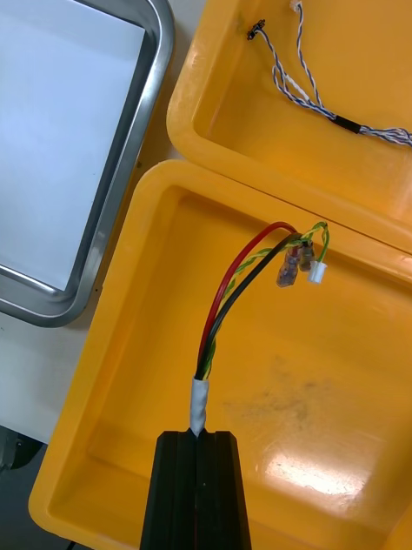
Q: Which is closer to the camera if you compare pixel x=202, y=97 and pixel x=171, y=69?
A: pixel x=202, y=97
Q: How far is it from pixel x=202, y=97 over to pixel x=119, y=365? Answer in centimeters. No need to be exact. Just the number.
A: 23
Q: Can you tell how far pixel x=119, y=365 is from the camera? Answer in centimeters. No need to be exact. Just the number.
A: 31
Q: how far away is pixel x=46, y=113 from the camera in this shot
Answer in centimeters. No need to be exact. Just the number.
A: 26
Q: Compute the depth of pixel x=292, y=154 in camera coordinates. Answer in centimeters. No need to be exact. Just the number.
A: 26
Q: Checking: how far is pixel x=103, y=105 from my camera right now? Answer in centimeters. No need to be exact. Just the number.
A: 26
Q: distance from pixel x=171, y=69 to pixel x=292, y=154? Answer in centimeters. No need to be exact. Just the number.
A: 11
